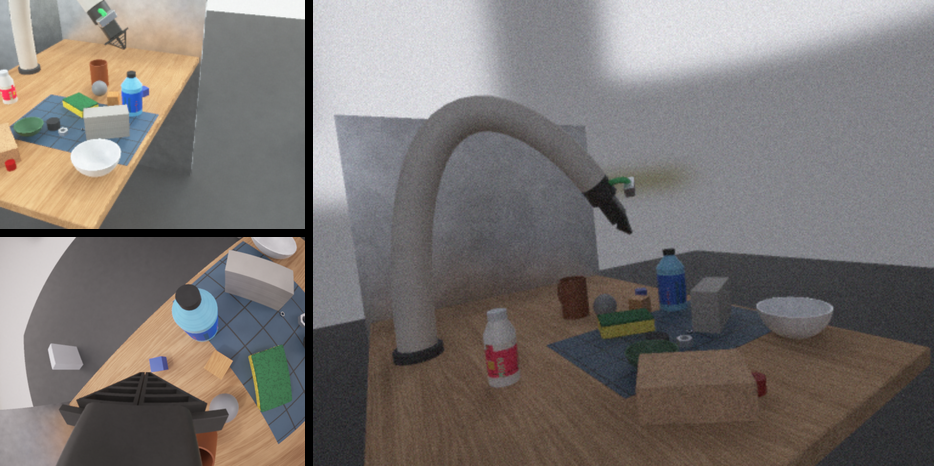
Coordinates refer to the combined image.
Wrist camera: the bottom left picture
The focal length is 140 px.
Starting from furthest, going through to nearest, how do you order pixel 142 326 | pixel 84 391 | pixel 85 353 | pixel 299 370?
pixel 85 353 > pixel 84 391 > pixel 142 326 > pixel 299 370

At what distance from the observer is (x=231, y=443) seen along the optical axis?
0.724 ft

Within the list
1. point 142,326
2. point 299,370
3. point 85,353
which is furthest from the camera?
point 85,353

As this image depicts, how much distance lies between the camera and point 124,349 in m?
0.36

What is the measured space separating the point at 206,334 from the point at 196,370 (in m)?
0.09

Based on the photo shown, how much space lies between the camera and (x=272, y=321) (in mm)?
206

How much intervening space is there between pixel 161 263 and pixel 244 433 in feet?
4.77

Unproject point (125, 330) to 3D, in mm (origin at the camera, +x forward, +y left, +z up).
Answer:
(1310, 254, 199)

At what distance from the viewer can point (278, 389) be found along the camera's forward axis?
0.556 feet

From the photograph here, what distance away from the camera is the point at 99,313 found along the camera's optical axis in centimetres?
151.7

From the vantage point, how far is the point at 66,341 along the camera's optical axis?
5.998ft

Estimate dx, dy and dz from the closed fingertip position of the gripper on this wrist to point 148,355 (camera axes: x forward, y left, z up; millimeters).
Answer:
(216, 5, 10)

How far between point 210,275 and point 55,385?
2593 millimetres

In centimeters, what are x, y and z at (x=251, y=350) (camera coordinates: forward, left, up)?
(22.6, -19.5, 0.1)

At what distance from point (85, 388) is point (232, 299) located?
0.50 metres

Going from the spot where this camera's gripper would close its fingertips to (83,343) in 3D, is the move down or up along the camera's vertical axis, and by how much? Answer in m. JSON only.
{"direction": "up", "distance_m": 0.126}

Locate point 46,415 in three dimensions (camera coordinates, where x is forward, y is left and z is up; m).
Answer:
(0.362, 0.384, -0.232)

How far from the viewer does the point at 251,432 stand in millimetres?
204

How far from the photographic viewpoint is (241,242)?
0.23 meters

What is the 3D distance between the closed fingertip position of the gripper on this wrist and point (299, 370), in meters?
0.31

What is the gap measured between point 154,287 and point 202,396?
1.17m

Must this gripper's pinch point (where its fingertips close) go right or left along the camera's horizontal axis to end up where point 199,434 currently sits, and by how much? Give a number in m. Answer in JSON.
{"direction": "right", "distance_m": 0.091}

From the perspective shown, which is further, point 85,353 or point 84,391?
point 85,353

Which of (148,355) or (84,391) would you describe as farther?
(84,391)

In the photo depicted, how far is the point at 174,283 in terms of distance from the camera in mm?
1121

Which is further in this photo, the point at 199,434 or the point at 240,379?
the point at 240,379

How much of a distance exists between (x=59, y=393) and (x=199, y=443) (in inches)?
94.21
